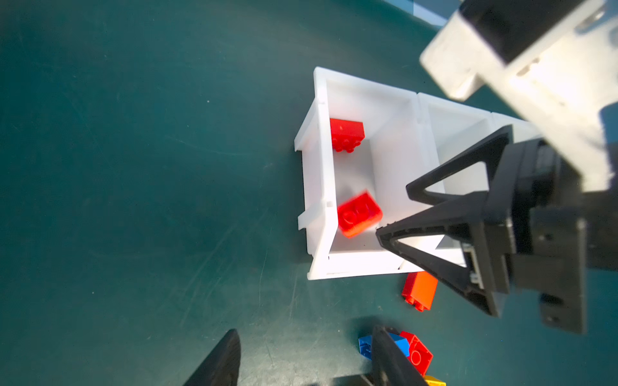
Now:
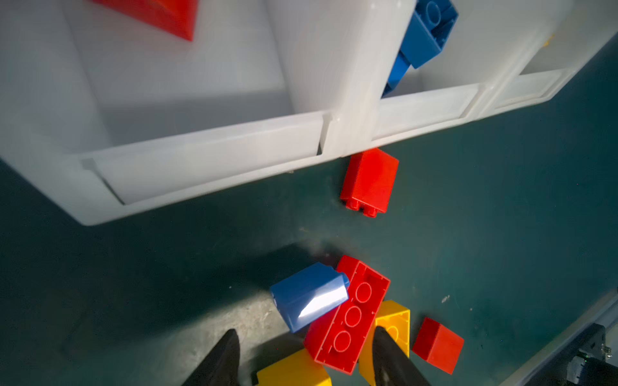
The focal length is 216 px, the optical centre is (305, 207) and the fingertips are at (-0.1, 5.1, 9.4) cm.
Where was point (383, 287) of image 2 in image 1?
[428, 358]
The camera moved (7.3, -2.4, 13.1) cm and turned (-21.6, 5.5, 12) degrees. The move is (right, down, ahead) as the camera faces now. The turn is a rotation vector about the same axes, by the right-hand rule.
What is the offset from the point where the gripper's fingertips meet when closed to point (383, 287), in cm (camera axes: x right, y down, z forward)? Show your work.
Match in image 1: (428, 358)
Lens distortion: small, but non-square pixels can throw off triangulation
Estimated depth ≈ 14.8 cm
Right of the camera ≈ 5.4 cm
Down from the camera ≈ 5.1 cm
Offset = (right, down, depth) - fingertips = (5.4, 5.1, 14.8) - (-0.1, 5.1, 9.4) = (5.5, 0.0, 5.4) cm
Would the fingertips close on that exact spot? no
